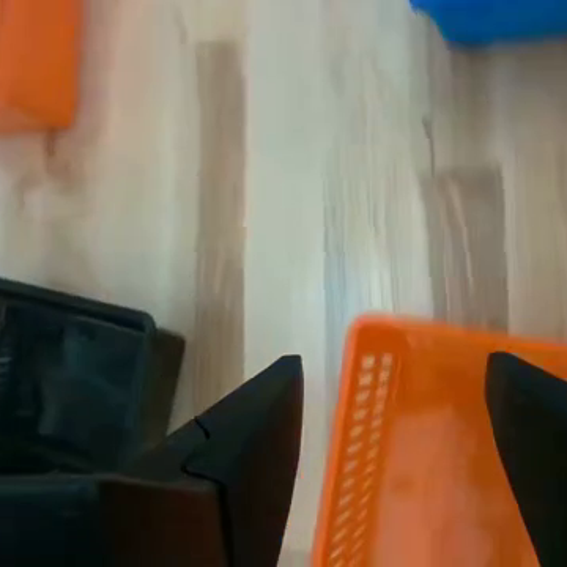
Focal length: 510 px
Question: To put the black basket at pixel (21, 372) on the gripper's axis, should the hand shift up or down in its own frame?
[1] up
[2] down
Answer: 2

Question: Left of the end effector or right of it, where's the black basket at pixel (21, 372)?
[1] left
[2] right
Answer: 1

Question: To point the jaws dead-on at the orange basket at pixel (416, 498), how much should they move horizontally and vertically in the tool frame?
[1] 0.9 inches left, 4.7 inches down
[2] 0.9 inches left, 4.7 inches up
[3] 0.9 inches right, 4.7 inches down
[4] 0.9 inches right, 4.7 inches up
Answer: 3

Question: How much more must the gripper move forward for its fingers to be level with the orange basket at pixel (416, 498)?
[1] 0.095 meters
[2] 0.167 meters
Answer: 1

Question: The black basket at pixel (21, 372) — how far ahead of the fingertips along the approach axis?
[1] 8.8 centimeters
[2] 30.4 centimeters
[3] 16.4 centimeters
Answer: 3

